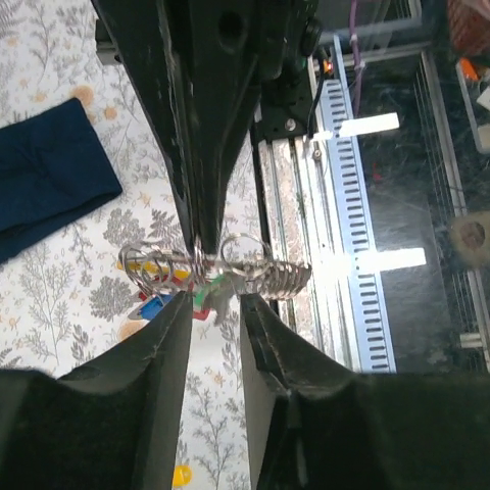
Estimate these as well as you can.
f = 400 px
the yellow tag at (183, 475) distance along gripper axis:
16 mm
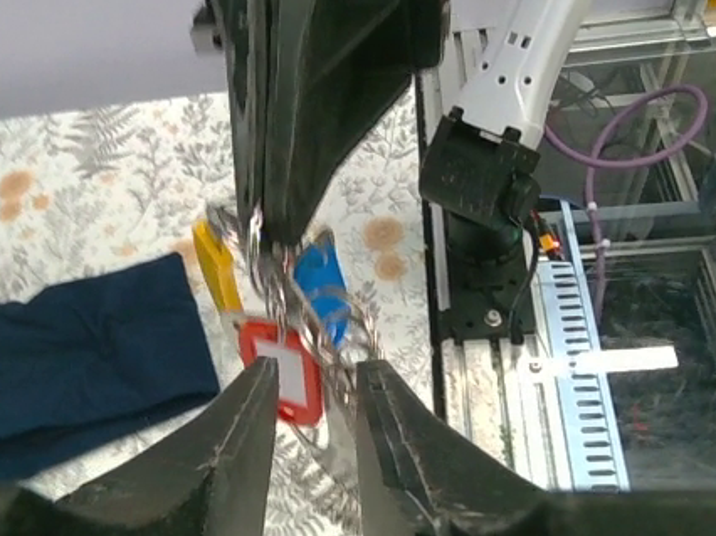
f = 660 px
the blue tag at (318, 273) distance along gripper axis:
32 mm
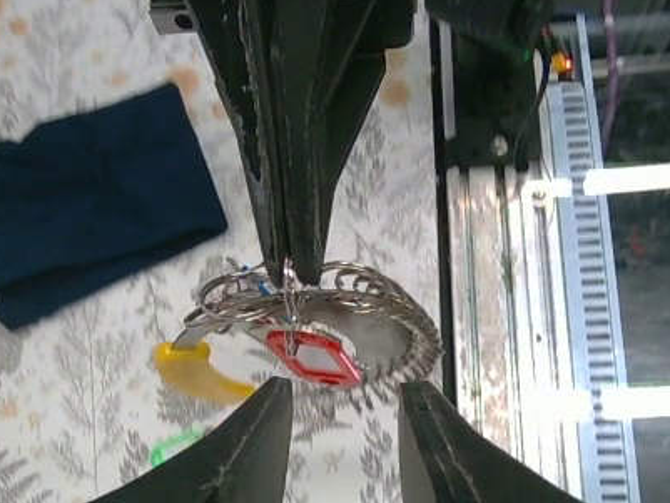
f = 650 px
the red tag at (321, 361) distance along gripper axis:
30 mm
